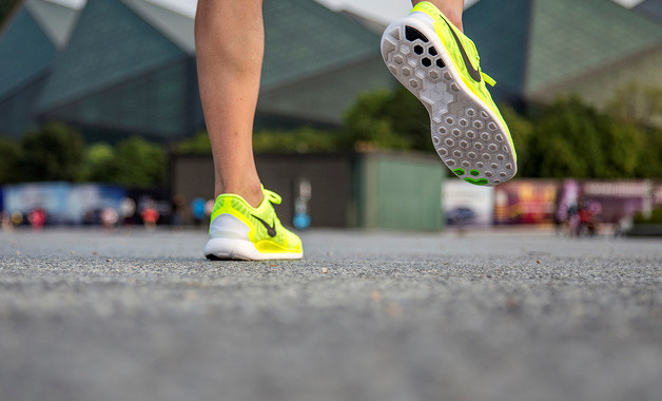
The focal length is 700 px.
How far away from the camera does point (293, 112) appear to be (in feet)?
179

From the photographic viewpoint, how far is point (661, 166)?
139 ft

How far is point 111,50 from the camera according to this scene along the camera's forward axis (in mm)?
59812

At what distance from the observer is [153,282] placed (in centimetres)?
141

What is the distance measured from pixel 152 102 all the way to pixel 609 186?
4216 cm

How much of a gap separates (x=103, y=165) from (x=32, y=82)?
25864 millimetres

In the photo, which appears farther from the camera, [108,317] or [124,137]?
[124,137]

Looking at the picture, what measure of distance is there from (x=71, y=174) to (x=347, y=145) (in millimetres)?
19908

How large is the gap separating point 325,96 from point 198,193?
111ft

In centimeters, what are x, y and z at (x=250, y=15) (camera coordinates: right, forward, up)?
(-27, 229, 61)

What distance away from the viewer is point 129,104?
58875mm

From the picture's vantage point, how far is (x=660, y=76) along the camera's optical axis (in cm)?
6003

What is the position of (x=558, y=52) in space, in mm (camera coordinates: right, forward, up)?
(18566, 56844, 12104)

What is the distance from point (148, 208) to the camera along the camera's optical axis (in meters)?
20.4

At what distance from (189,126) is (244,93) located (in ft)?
190

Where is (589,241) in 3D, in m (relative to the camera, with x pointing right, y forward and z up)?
(4.15, 11.16, -0.65)

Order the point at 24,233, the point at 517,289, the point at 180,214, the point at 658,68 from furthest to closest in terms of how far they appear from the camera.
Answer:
1. the point at 658,68
2. the point at 180,214
3. the point at 24,233
4. the point at 517,289

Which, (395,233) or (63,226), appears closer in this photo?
(395,233)

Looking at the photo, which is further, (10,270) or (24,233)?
(24,233)

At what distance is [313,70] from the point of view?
54656 millimetres

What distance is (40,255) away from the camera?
2.84 m

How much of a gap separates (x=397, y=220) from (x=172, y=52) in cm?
4053

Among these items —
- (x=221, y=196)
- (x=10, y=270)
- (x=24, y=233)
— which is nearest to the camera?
(x=10, y=270)
